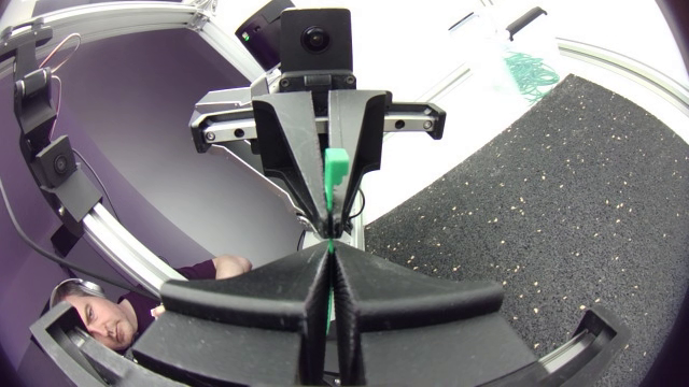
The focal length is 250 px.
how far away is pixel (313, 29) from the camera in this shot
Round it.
13cm
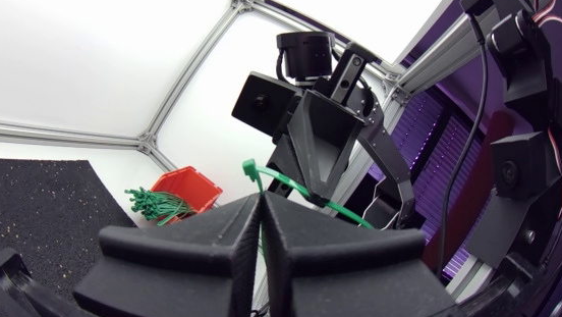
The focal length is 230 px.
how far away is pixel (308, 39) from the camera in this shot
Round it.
23cm
